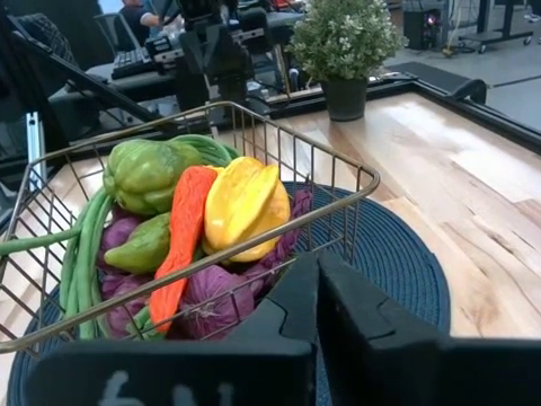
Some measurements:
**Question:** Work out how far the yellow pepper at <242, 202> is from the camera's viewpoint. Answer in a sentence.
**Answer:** The camera is 280 millimeters from the yellow pepper at <242, 202>.

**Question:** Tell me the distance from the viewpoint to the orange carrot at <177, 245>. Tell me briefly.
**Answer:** 247 millimeters from the camera.

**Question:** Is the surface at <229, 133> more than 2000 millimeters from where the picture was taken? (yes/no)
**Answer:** No

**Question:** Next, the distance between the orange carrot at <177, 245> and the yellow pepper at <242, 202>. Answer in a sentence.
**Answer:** My estimate is 60 millimeters.

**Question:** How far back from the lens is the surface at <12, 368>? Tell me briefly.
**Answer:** Approximately 306 millimeters.

